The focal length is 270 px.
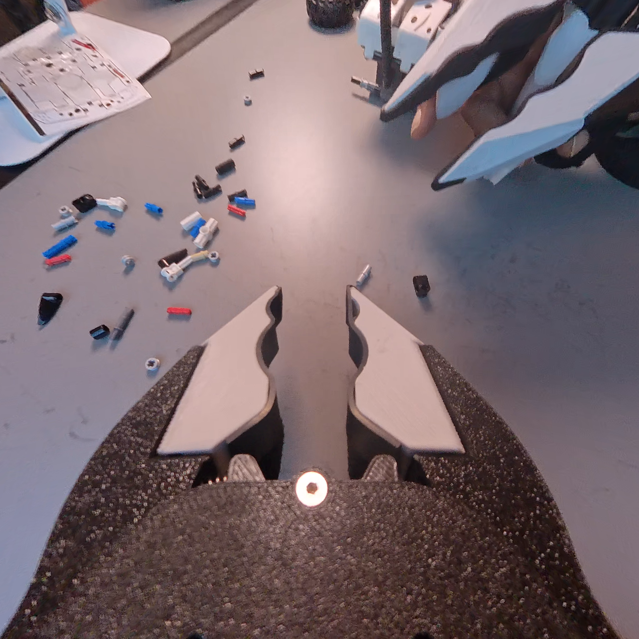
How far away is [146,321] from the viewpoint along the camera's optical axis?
182 millimetres

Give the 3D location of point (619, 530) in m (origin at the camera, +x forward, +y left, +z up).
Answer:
(0.138, -0.155, -0.108)

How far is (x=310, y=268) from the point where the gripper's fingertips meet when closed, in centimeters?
5.1

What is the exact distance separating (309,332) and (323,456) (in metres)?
0.07

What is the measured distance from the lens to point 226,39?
0.31m

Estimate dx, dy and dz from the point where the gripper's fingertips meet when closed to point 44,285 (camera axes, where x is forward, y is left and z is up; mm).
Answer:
(40, 197, 10)

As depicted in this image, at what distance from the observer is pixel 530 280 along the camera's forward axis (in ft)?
0.63

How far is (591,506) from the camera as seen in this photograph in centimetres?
14.2

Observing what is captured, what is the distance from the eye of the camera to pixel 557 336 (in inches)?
6.95

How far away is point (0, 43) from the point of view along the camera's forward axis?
146.2 cm

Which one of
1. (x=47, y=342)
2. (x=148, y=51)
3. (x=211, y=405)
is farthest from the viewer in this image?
(x=148, y=51)

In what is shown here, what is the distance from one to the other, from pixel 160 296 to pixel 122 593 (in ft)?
0.59

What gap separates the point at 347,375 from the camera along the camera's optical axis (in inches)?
6.65

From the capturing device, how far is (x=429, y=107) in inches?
6.69

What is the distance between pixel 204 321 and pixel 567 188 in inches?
12.16

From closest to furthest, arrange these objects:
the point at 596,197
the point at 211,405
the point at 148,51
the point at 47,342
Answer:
the point at 211,405
the point at 47,342
the point at 596,197
the point at 148,51

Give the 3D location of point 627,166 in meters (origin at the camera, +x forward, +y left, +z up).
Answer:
(0.220, -0.253, 0.125)

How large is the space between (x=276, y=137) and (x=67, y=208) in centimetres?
18.4

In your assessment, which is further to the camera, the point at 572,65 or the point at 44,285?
the point at 44,285

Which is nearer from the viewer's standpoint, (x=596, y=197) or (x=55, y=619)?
(x=55, y=619)

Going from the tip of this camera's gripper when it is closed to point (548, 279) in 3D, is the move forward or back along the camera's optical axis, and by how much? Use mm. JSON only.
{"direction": "forward", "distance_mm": 40}

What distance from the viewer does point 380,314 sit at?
11.2 centimetres

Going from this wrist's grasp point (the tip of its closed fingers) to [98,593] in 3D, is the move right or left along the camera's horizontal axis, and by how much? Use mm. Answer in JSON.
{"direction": "left", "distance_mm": 33}

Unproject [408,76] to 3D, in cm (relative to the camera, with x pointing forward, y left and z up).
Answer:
(13.7, -4.5, 12.4)

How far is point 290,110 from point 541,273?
26.5 cm

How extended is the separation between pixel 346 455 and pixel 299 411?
0.04 metres

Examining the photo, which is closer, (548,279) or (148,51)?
(548,279)
